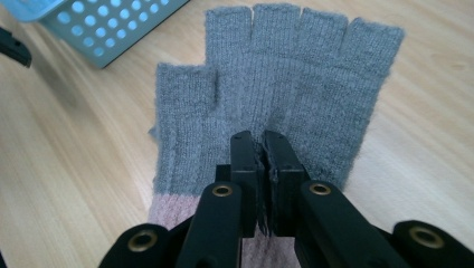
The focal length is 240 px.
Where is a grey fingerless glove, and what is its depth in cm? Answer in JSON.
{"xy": [291, 84], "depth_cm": 12.6}
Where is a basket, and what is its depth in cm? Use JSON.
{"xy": [106, 22], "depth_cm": 23.7}
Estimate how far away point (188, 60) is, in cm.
26.0
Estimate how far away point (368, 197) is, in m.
0.20
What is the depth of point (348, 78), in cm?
11.8
